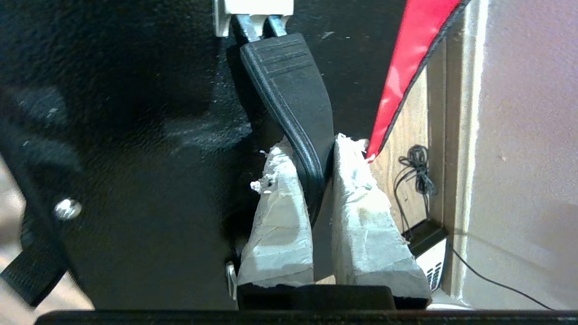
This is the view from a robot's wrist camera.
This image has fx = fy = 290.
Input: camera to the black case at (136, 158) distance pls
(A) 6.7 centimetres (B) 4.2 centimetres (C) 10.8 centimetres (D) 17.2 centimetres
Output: D
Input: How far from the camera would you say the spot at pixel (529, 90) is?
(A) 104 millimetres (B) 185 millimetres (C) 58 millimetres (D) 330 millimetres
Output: D
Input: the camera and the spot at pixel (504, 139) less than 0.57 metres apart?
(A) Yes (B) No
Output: A
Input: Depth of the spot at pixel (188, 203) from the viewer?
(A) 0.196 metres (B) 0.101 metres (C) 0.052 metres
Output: A
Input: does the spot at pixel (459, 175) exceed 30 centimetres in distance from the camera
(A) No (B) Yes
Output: B
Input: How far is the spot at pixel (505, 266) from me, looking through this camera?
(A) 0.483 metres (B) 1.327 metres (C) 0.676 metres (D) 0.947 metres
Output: A
